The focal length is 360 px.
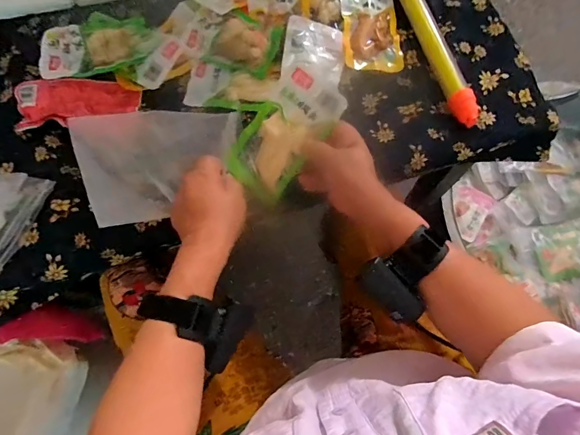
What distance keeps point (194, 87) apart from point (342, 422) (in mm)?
418

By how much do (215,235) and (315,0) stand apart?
36.5cm

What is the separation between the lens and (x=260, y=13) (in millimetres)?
502

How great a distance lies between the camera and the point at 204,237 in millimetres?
341

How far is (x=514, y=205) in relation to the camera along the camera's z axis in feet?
2.77

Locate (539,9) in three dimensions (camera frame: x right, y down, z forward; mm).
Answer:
(799, -662, 1137)

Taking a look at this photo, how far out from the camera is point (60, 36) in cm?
48.5

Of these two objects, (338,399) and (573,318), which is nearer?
(338,399)

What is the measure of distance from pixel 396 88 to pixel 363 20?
10.9 centimetres

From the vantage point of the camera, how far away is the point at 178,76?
1.607ft

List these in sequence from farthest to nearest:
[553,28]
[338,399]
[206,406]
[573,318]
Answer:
[553,28] > [573,318] > [206,406] > [338,399]

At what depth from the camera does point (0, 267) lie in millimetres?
404

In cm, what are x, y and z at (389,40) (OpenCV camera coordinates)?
(13.9, -24.2, 50.3)

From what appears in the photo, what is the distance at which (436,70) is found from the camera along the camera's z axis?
48.0 centimetres

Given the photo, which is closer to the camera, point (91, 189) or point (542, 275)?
point (91, 189)

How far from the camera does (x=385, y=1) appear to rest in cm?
52.8

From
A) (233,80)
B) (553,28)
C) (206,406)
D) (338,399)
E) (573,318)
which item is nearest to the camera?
(338,399)

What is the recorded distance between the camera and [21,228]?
423 millimetres

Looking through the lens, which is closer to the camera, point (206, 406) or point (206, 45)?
point (206, 406)

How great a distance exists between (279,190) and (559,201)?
0.80 meters

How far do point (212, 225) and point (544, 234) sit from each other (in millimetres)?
828

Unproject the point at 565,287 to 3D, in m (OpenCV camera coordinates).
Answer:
(0.620, 0.157, 0.757)

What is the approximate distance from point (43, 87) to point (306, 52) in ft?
1.06
